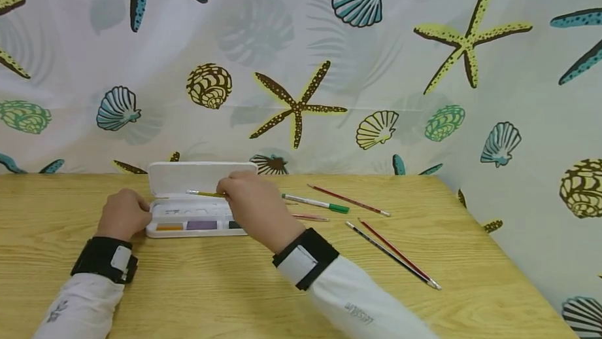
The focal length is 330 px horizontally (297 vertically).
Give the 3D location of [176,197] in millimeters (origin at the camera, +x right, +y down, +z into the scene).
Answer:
(-244, 61, 626)

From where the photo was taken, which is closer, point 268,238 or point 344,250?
point 268,238

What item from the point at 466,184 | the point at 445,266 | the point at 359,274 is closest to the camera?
the point at 359,274

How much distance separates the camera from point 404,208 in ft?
2.413

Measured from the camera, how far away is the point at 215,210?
62.7 cm

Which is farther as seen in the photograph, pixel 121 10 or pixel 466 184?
pixel 466 184

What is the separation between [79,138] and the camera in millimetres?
591

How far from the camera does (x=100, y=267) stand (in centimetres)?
39.8

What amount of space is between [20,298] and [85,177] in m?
0.283

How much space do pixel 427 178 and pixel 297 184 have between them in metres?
0.328

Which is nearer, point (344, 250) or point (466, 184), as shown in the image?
point (344, 250)

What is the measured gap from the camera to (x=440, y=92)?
68.4 centimetres

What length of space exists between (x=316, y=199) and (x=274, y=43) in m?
0.355

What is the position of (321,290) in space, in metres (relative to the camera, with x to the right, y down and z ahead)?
(0.023, 0.155, 0.398)

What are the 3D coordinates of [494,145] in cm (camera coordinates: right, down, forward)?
(36.2, -5.2, 66.6)

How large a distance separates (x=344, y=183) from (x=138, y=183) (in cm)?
45.6

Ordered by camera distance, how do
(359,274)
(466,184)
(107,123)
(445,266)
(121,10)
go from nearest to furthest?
(359,274) → (121,10) → (107,123) → (445,266) → (466,184)

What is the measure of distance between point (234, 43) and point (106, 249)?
39.4cm

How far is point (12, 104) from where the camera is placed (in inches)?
19.64

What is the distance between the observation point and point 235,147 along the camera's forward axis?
0.677 meters

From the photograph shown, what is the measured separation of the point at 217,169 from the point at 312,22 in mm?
327

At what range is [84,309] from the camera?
0.363 metres

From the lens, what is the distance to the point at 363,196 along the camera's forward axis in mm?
740
